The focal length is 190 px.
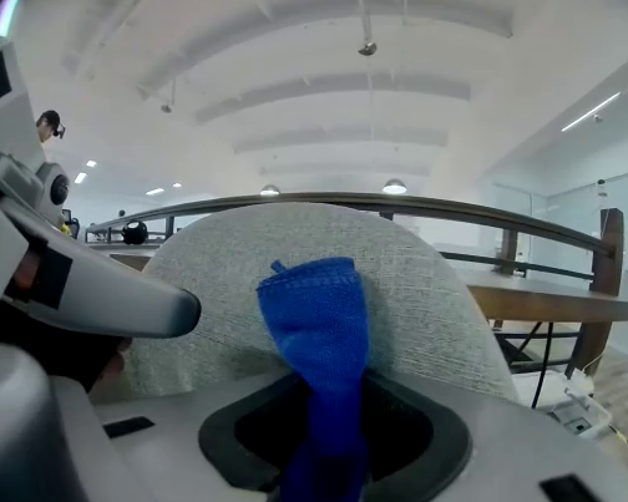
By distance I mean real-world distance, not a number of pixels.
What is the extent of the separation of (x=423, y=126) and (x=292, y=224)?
475.8 centimetres

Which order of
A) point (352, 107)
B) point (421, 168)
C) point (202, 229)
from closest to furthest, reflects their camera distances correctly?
point (202, 229), point (352, 107), point (421, 168)

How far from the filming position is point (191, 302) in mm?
88

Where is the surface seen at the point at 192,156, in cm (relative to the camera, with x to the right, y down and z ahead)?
(-341.9, -270.6, 471.6)

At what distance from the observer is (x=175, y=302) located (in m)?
0.08

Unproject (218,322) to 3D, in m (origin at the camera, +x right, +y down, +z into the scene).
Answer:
(-0.073, 0.052, 0.130)

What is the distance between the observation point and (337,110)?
3417 mm

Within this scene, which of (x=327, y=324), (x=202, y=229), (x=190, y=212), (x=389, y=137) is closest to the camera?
(x=327, y=324)

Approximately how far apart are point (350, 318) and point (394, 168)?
19.446ft

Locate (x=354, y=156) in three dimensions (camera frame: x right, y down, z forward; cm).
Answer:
(104.5, -258.9, 484.5)

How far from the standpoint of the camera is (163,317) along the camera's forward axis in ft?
0.25

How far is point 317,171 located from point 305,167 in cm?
36.2

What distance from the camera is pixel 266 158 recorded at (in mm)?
5267

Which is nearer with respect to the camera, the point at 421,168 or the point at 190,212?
the point at 190,212

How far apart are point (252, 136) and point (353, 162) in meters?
2.73

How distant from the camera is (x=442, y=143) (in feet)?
11.87

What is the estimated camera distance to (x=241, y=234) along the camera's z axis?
0.15 meters

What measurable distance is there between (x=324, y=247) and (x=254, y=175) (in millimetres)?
6506

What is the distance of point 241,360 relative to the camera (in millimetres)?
119

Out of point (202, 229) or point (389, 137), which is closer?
point (202, 229)

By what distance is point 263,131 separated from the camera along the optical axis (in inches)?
164.15

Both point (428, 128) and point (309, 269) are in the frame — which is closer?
point (309, 269)

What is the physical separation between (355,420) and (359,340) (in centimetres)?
4.4
